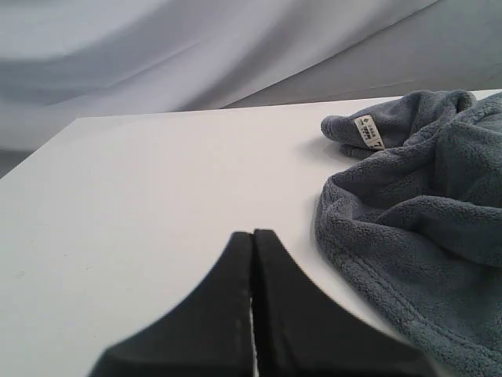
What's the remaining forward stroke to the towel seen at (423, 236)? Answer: 19 centimeters.
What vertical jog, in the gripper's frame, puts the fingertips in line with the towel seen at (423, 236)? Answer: Down by 10 centimeters.
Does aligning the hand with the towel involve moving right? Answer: Yep.
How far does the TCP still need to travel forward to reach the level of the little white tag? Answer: 35 centimeters.
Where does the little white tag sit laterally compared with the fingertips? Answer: Right by 14 centimeters.
